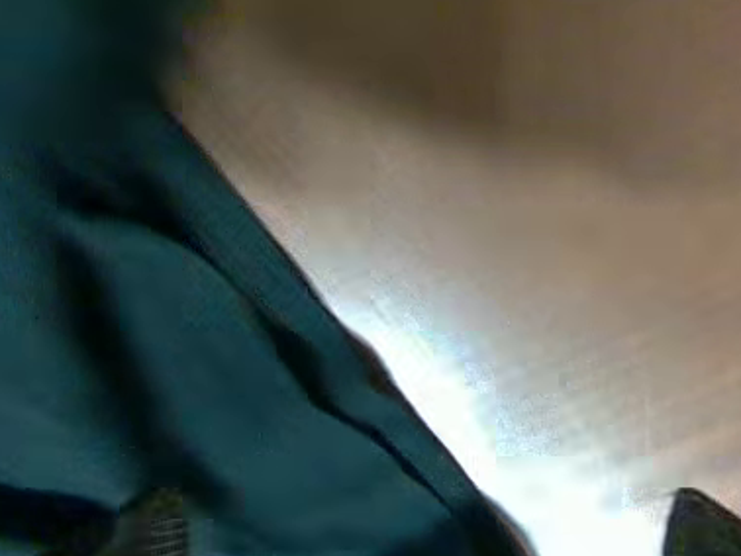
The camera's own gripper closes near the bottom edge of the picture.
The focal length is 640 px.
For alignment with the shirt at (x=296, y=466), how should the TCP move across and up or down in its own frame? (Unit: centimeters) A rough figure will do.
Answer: Left: 4 cm, down: 4 cm
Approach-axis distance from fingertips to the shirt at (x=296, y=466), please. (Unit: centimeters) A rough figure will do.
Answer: 7 cm
